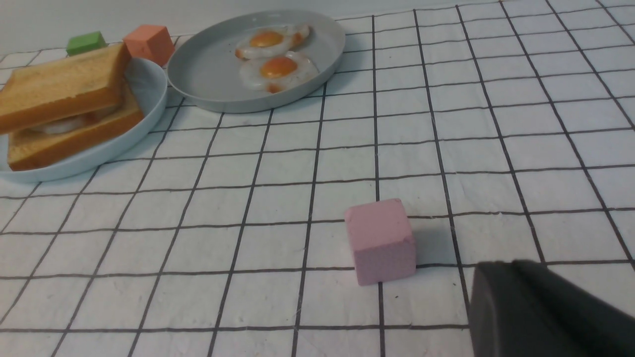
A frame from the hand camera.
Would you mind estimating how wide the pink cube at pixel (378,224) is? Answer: Around 34 mm.
